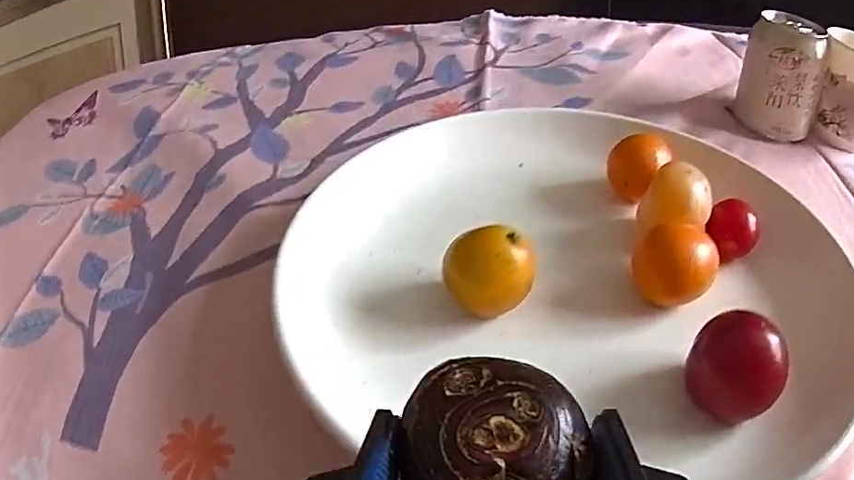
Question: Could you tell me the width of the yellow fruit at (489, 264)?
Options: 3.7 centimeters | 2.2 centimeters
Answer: 3.7 centimeters

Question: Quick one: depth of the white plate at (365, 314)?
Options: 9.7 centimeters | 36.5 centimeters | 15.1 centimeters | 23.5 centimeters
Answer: 23.5 centimeters

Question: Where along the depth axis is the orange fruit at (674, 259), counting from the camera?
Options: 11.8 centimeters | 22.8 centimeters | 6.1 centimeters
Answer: 22.8 centimeters

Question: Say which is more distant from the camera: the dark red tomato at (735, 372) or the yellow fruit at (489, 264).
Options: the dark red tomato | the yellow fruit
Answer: the yellow fruit

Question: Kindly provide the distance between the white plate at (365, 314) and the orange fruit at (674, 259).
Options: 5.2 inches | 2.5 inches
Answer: 5.2 inches

